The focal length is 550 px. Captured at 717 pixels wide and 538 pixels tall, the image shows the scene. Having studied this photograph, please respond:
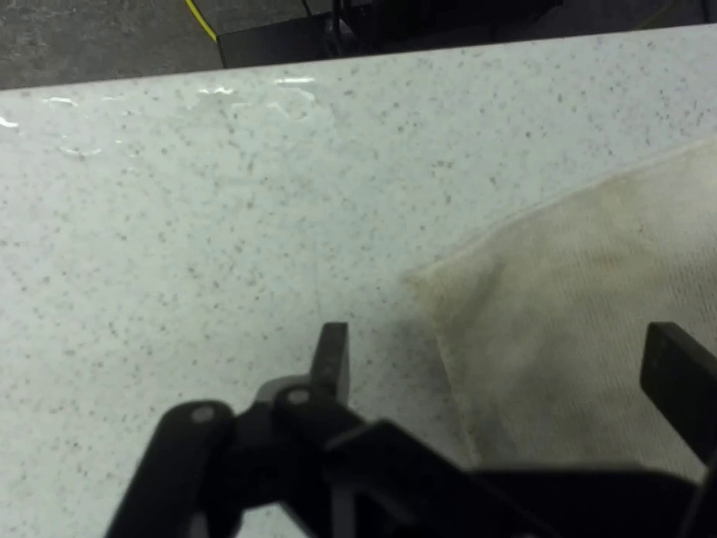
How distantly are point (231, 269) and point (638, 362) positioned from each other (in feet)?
0.51

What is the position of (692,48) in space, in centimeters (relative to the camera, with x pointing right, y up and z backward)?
(11.9, 7.9, -19.0)

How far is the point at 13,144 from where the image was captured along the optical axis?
7.22 inches

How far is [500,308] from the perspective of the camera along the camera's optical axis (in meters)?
0.20

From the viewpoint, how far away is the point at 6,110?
18.1 centimetres

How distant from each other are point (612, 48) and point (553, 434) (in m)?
0.14

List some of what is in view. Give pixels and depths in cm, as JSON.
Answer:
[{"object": "desk", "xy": [168, 247], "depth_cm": 19.2}, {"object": "towel", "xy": [594, 329], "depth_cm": 20.3}]

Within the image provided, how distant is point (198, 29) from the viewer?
40.55 inches

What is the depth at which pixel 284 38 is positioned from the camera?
0.97 m

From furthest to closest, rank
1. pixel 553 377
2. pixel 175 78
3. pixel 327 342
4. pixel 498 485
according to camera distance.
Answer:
1. pixel 553 377
2. pixel 175 78
3. pixel 327 342
4. pixel 498 485

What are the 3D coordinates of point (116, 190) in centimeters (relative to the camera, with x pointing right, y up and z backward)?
(-8.1, 2.6, -18.8)

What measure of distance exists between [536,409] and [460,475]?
0.439ft

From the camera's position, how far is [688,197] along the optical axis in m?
0.20

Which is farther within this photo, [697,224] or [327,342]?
[697,224]

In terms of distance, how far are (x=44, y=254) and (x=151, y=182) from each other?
44 mm

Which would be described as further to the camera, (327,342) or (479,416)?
(479,416)

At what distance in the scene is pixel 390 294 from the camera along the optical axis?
198 mm

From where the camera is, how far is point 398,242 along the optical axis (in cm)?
19.6
